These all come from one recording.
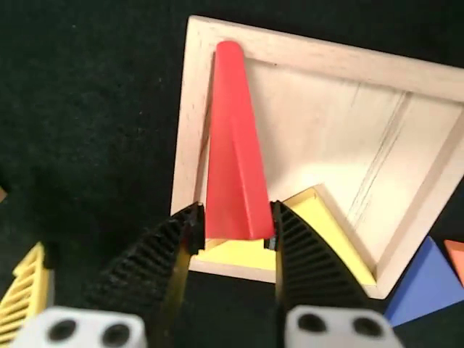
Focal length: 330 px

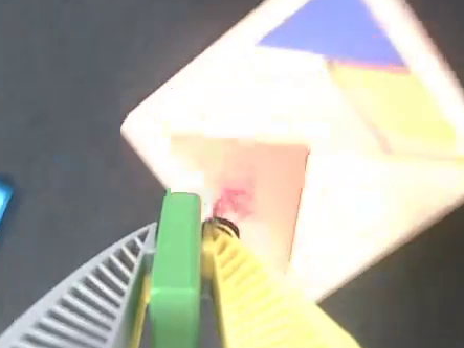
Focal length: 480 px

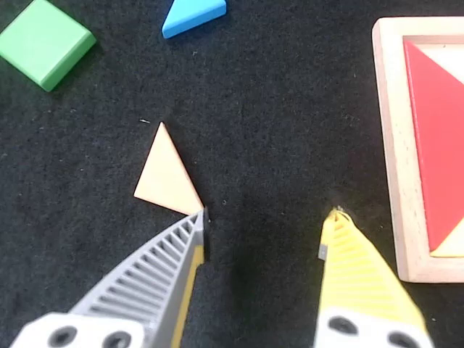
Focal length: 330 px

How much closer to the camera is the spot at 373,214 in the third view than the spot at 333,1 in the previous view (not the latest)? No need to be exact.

4 cm

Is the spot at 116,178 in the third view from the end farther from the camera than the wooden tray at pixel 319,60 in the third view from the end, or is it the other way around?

the spot at 116,178 in the third view from the end

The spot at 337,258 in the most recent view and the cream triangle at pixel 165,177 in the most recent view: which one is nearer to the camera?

the spot at 337,258 in the most recent view

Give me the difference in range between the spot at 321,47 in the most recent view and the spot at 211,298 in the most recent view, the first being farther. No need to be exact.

about 2 cm

